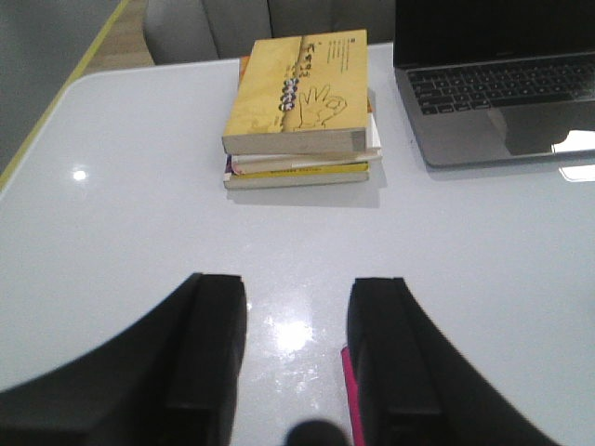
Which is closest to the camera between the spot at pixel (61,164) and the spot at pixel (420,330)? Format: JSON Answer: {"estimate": "spot at pixel (420,330)"}
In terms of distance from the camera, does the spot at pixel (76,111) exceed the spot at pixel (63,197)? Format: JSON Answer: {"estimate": true}
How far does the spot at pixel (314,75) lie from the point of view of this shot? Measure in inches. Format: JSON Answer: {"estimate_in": 20.3}
